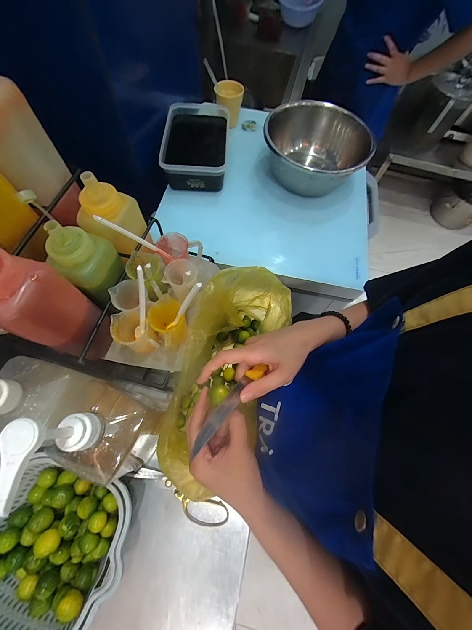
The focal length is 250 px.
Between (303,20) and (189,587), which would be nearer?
(189,587)

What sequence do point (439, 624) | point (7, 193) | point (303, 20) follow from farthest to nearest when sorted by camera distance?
point (303, 20) → point (7, 193) → point (439, 624)

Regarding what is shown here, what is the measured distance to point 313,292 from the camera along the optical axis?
616mm

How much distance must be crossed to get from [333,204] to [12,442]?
73.6cm

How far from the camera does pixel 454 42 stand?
24.77 inches

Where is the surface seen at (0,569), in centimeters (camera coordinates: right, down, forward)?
(-33.6, 36.3, 35.4)

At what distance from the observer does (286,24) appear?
115.0 cm

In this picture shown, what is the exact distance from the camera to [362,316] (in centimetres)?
36.4

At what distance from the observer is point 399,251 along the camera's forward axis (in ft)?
5.16

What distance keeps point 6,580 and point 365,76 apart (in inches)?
56.88

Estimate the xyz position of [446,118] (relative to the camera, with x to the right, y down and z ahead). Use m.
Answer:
(1.066, -0.990, 1.251)

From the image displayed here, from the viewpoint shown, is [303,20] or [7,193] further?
[303,20]

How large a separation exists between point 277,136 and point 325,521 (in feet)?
2.59

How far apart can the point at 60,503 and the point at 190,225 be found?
0.57 m

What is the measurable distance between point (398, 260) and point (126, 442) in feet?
5.71

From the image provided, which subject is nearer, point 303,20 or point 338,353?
point 338,353

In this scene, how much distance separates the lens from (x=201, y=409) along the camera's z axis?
274 millimetres

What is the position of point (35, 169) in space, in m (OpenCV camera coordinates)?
(-0.264, -0.191, 0.326)

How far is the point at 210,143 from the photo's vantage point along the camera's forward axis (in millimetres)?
652

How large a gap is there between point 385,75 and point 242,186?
24.51 inches

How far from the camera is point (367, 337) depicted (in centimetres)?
26.9

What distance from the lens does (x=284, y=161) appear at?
565 millimetres

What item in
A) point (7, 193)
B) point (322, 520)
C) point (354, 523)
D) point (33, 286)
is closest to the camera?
point (354, 523)
